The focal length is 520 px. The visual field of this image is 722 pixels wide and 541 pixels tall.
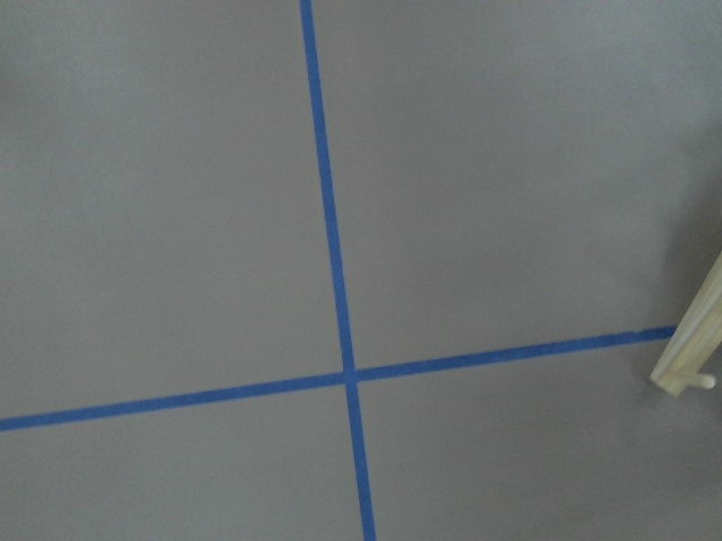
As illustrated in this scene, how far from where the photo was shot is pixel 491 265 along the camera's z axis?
1.413ft

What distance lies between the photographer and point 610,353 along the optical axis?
0.421m

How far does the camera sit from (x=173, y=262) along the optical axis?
439 mm

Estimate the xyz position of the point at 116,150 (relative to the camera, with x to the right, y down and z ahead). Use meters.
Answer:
(-0.210, -0.106, 0.449)

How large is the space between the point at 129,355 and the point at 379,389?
209 mm

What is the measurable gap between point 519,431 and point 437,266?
147 mm

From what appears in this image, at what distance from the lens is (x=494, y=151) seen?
0.438 meters

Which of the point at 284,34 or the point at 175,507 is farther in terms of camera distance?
the point at 284,34

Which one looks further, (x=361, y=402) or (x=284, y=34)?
(x=284, y=34)

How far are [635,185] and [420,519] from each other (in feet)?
1.058

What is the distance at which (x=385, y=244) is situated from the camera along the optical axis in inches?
17.12

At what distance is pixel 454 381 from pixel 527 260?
115 mm

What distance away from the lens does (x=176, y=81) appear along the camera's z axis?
17.80 inches

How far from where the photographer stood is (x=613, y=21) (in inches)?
17.41

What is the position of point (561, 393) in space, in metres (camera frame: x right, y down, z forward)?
(0.160, 0.097, 0.420)

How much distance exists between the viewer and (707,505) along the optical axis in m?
0.409

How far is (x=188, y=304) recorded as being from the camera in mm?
436

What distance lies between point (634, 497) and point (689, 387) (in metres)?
0.098

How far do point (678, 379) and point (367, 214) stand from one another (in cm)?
27.0

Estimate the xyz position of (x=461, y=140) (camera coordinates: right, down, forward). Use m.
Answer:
(0.084, -0.112, 0.440)
